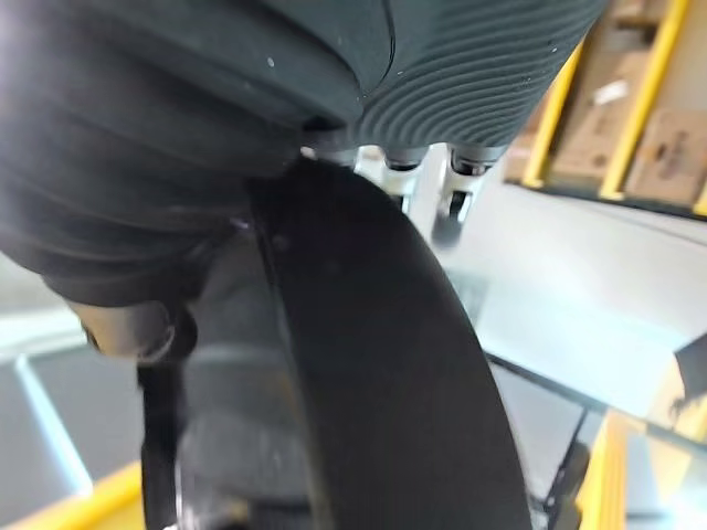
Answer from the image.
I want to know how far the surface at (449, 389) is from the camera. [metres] approximately 0.063 m
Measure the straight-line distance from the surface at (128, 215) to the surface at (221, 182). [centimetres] approximately 1.7 cm
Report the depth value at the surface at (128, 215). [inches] approximately 2.1 in
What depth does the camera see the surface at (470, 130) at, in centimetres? approximately 9.2 cm
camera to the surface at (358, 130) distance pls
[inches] approximately 3.4 in
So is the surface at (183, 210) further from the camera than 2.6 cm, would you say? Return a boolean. true
